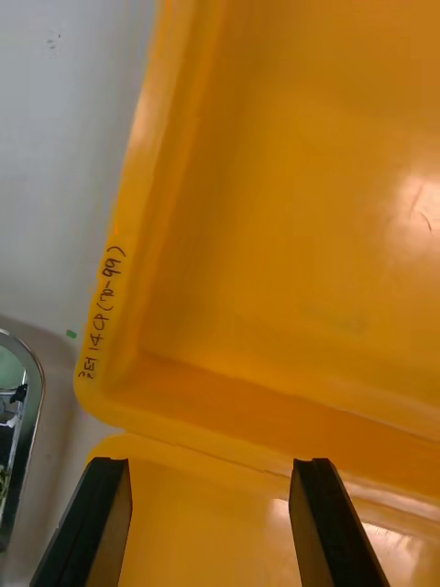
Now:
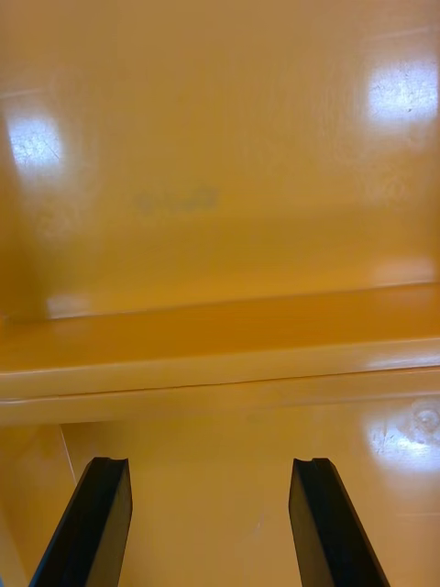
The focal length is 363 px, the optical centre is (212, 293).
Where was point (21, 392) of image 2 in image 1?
[176, 440]
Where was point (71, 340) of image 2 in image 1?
[211, 401]
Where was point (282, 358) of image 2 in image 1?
[390, 492]
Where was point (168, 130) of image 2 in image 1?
[354, 269]
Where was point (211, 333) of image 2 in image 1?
[329, 443]
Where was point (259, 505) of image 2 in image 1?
[266, 569]
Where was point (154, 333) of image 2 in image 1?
[281, 422]
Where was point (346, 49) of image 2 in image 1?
out of view
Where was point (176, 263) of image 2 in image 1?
[306, 364]
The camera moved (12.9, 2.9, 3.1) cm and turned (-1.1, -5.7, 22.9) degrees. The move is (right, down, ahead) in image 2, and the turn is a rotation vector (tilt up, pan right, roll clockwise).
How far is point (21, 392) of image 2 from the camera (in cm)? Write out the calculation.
In image 1: (176, 440)
Lens distortion: small
With the camera's turn undone = (176, 440) rotated by (1.1, 5.7, -22.9) degrees = (270, 428)
Disparity in x = 270 - 21 = 249 px
Pixels from centre = 270 - 212 = 58 px
Depth = (focal length × move right - pixels from centre × move ahead) / disparity = (363 × 12.9 - 58 × 3.1) / 249 = (4682.7 - 179.8) / 249 = 4502.9 / 249 = 18.1 cm
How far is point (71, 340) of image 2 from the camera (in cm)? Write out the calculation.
In image 1: (211, 401)
Lens distortion: small
With the camera's turn undone = (211, 401) rotated by (1.1, 5.7, -22.9) degrees = (287, 379)
Disparity in x = 287 - 71 = 216 px
Pixels from centre = 287 - 212 = 75 px
Depth = (focal length × move right - pixels from centre × move ahead) / disparity = (363 × 12.9 - 75 × 3.1) / 216 = (4682.7 - 232.5) / 216 = 4450.2 / 216 = 20.6 cm
